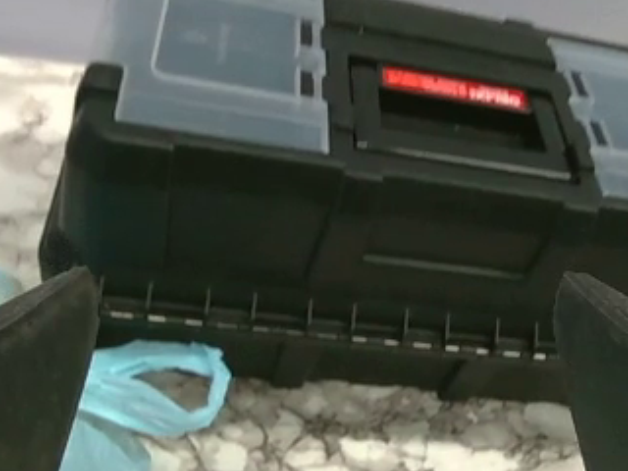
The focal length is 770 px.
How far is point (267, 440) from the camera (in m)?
0.487
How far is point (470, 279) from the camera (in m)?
0.424
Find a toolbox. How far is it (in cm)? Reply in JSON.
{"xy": [411, 177], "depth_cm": 38.0}
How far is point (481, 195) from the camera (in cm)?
39.0
